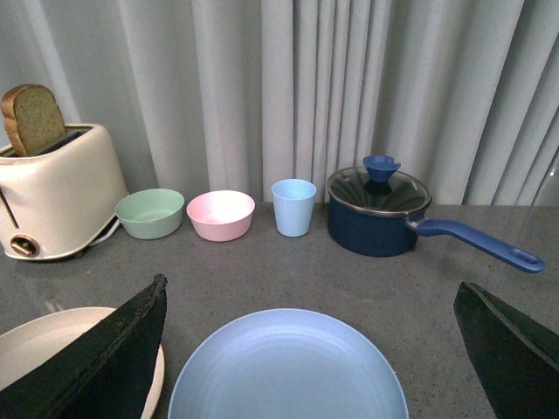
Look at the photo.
Is the cream-beige plate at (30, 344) to the gripper's left or to its right?
Left.
How far to go forward till I'm level with the cream-beige plate? Measure in centimetres.
18.7 cm.
